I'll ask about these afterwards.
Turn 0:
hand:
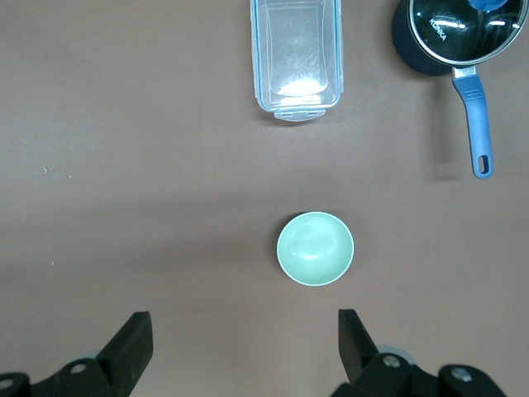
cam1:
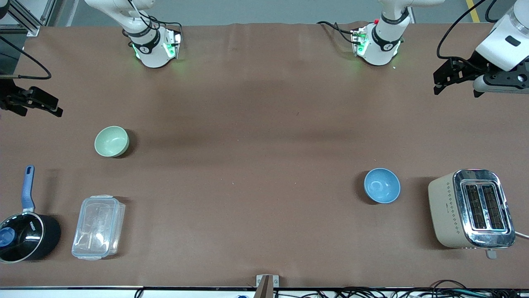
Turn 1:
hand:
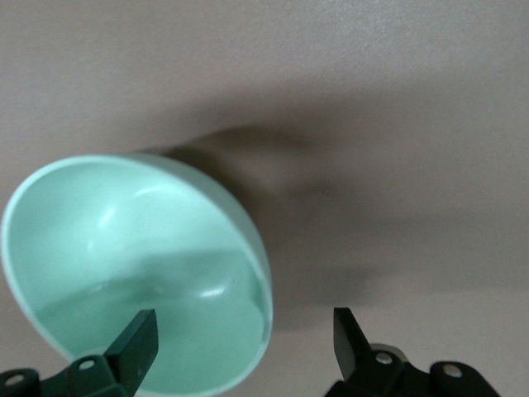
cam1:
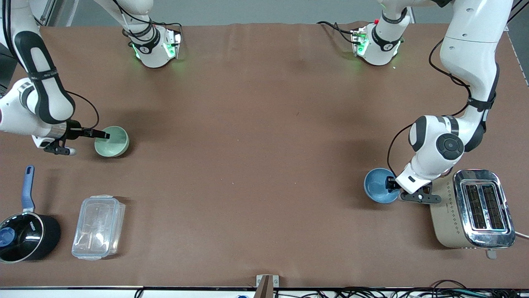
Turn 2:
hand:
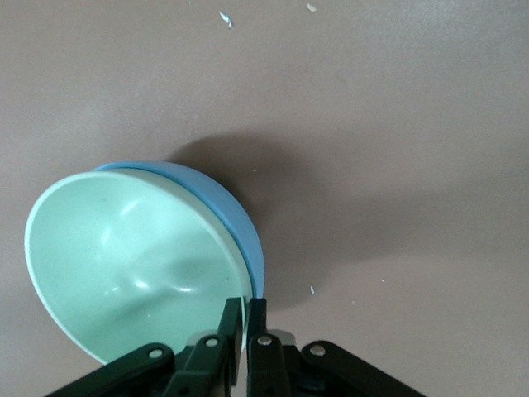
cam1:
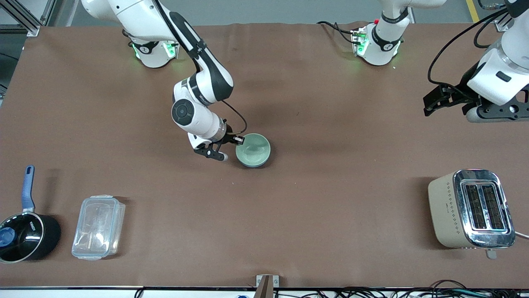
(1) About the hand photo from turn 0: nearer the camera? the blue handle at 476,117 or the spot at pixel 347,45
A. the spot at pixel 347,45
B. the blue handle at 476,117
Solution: B. the blue handle at 476,117
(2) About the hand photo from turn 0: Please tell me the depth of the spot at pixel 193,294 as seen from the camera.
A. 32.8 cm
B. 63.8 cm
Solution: B. 63.8 cm
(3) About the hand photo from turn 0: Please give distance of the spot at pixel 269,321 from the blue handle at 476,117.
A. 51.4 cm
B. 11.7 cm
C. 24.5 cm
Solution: A. 51.4 cm
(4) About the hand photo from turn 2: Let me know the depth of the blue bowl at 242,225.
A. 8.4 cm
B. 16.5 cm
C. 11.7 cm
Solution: B. 16.5 cm
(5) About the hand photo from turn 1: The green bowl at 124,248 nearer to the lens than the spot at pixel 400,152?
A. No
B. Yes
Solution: A. No
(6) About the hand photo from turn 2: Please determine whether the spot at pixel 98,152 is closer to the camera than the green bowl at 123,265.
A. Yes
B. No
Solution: B. No
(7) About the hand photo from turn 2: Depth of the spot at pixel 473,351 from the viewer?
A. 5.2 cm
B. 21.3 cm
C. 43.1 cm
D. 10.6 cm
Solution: B. 21.3 cm
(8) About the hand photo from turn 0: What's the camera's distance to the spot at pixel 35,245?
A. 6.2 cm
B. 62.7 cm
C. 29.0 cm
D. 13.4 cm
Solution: B. 62.7 cm
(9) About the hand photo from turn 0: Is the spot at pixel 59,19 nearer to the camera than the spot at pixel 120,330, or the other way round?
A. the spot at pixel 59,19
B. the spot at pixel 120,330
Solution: B. the spot at pixel 120,330
